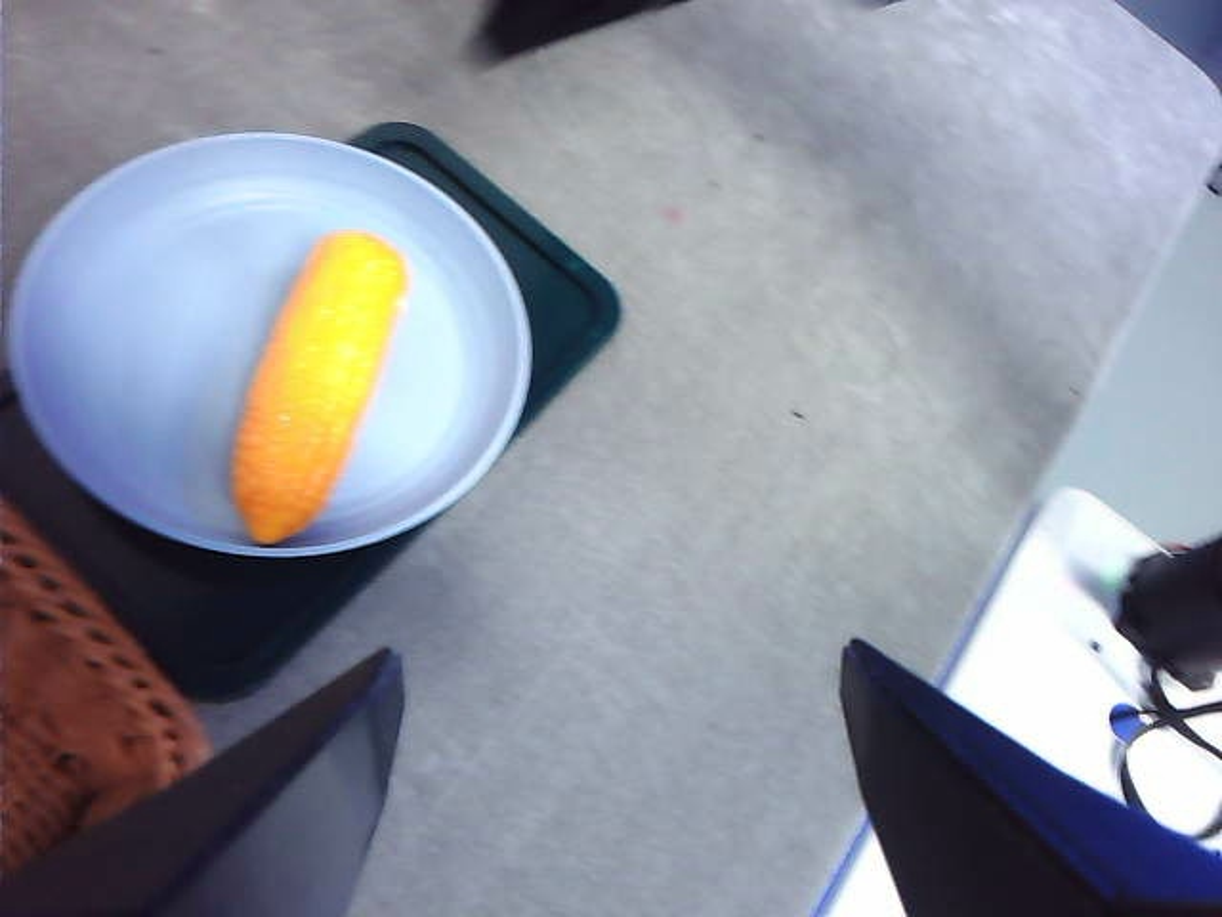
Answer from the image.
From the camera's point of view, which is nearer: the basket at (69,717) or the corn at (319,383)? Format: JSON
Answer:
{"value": "basket"}
